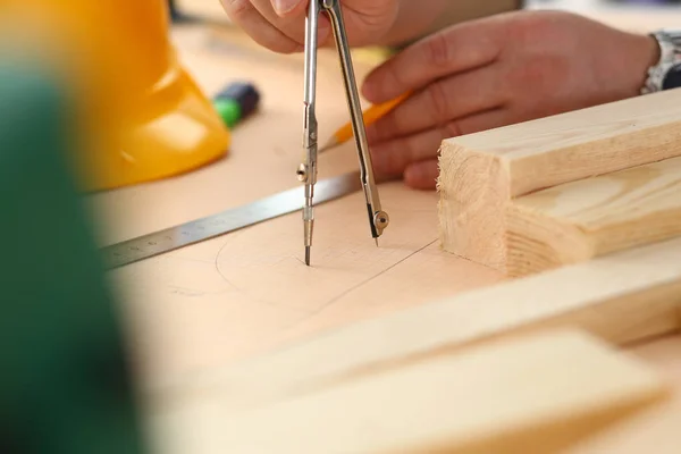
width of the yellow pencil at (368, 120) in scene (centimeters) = 0.7
